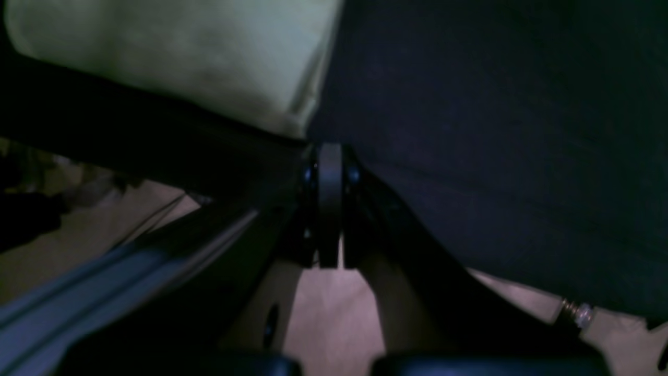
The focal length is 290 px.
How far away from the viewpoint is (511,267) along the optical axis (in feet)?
0.642

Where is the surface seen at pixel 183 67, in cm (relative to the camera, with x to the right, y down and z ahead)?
(-8.8, -7.0, 16.6)

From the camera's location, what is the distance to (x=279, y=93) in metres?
0.171

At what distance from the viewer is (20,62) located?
181 mm

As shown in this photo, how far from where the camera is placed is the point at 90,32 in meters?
0.159

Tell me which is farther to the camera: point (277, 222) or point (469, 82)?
point (469, 82)

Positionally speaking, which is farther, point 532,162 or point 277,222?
point 532,162

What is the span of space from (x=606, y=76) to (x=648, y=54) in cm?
2.6

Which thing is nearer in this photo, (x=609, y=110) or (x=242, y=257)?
(x=242, y=257)

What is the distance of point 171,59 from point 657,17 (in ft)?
0.918

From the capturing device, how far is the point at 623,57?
16.4cm

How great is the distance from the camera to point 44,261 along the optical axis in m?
1.029

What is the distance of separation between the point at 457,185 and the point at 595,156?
8.6cm

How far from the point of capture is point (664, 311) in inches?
7.74

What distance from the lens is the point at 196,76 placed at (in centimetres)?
16.8

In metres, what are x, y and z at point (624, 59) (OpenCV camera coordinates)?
(0.170, -0.075, 0.164)

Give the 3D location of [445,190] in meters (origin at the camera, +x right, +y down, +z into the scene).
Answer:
(0.072, 0.001, 0.187)

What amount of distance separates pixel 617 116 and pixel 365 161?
155mm

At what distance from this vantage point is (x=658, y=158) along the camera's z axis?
0.175 meters

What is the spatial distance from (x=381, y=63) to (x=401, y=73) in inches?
0.53
